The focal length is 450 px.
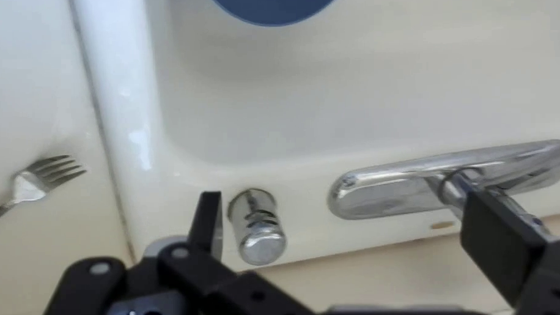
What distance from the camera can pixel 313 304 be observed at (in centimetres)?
46.2

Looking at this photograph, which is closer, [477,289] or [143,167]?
[143,167]

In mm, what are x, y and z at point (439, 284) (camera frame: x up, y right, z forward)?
(-136, 170, 489)

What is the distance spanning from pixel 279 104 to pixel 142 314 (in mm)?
375

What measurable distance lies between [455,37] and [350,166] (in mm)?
271

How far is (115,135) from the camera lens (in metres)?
0.337

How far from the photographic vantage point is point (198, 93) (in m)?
0.454

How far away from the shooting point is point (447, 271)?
499 mm

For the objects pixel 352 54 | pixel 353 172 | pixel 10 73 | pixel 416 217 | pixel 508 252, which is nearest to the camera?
pixel 508 252

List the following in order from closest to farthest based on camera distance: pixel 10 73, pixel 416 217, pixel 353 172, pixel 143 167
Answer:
pixel 10 73 → pixel 143 167 → pixel 353 172 → pixel 416 217

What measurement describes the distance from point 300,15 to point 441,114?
0.177 meters

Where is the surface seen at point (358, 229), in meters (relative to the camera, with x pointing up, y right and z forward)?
(-0.074, 0.081, 0.468)

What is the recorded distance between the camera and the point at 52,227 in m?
0.375

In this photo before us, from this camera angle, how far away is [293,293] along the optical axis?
467 millimetres

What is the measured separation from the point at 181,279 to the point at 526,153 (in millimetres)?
446

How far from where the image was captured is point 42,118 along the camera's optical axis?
0.323 meters

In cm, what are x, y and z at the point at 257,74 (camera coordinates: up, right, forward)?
(9.7, -2.6, 52.3)

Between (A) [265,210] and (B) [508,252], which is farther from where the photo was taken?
(A) [265,210]

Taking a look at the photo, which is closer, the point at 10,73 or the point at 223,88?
the point at 10,73

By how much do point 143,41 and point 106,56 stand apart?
2.7cm

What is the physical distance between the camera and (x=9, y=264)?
0.384 m

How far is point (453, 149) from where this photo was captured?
0.448m

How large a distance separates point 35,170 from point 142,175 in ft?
0.264
